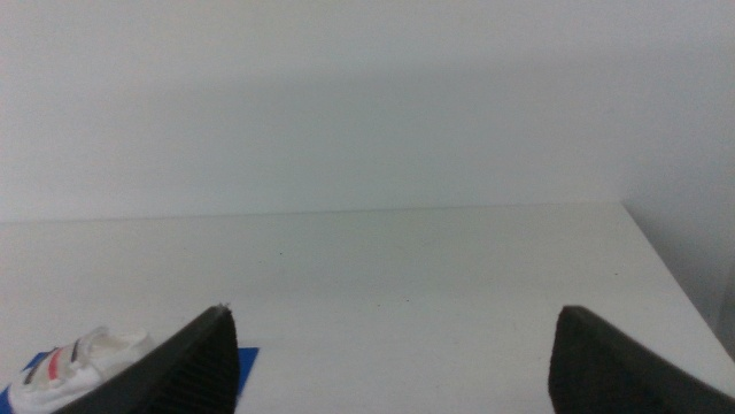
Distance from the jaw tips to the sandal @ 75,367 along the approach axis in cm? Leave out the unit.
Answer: 20.6
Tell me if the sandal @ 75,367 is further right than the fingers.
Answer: Nope.
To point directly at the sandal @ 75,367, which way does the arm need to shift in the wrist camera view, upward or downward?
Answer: down
